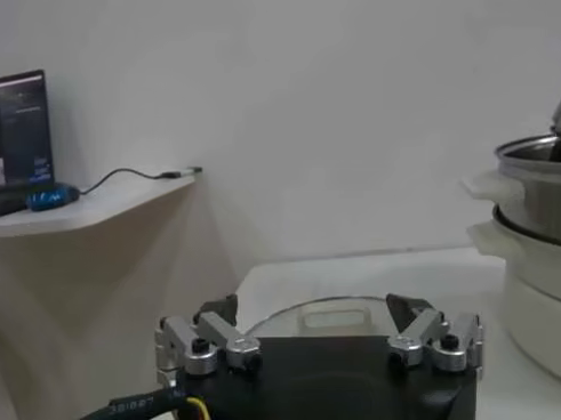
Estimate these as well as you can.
Less than 10 inches between the lens and the spot at (537, 116)?
No.

Could you check if the spot at (221, 209) is closer to the camera than 20 inches?
No.

Compare the spot at (557, 386) with the spot at (493, 27): which one is closer to the camera? Reply in plain English.
The spot at (557, 386) and the spot at (493, 27) differ in depth, and the closer of them is the spot at (557, 386).

From the viewpoint of this shot, is the spot at (110, 58) under 10 inches away?
No.

